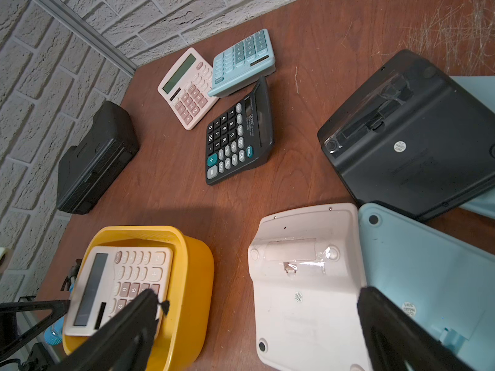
The white calculator sits 0.192 metres from the camera.
Aligning the TCP with the white calculator requires a shift to the right.
